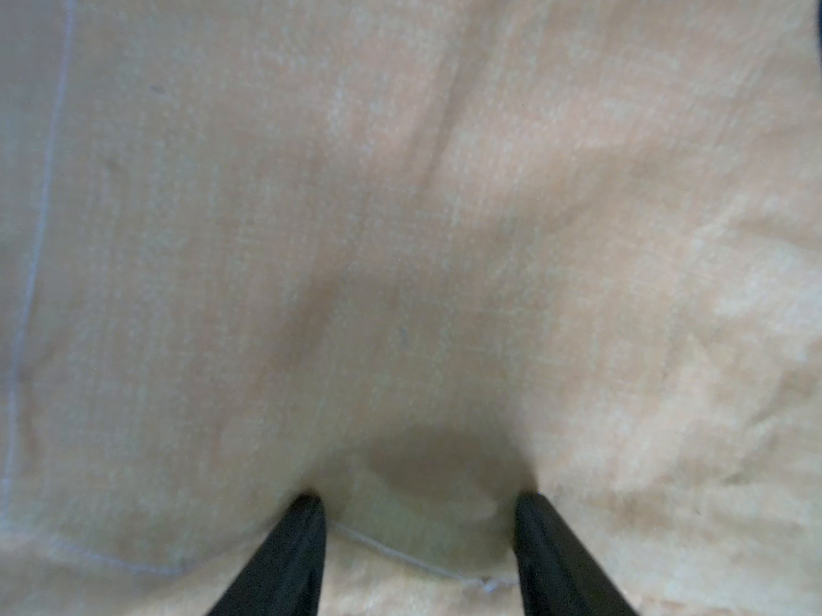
**Question:** gripper to the cloth at [416, 236] move?? left right up down fwd back
(Unit: centimeters)
**Answer:** 0.1 to the left, 6.0 up, 2.3 forward

